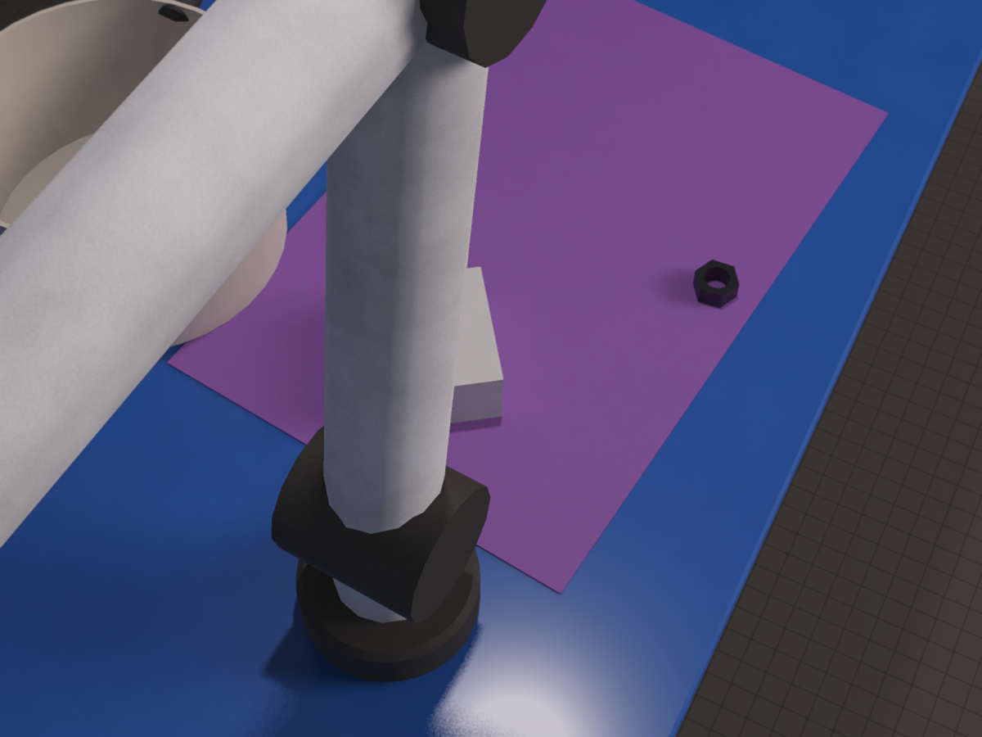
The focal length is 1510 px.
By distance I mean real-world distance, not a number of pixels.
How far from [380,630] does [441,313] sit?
0.24 m

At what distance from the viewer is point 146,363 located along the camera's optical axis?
0.45 m

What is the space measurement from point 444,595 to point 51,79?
453mm

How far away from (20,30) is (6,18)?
63.80 inches

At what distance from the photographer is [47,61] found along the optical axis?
3.206 ft

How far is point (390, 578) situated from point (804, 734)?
118.6 cm

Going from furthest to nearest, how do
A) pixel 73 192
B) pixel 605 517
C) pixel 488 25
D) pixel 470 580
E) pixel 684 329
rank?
pixel 684 329
pixel 605 517
pixel 470 580
pixel 488 25
pixel 73 192

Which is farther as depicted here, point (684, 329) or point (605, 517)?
point (684, 329)

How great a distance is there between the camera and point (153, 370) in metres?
0.94

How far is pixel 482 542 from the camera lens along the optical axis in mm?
874

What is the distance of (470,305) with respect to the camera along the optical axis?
91.8 centimetres

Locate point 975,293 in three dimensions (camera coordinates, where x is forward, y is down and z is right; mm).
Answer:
(2157, -107, 693)

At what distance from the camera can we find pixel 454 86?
53.8 centimetres

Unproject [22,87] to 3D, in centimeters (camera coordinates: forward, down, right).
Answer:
(97.6, -18.2, -30.3)

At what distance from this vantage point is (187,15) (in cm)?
95.8

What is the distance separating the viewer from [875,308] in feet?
7.03

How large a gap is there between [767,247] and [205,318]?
368 mm

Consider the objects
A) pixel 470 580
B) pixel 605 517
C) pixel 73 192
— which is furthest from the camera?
pixel 605 517

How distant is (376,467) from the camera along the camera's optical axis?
0.69m

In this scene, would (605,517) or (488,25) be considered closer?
(488,25)

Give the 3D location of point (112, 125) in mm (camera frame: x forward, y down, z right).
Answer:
(454, -73, -114)

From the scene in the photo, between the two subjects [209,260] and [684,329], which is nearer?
[209,260]

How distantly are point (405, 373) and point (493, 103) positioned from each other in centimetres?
46.3
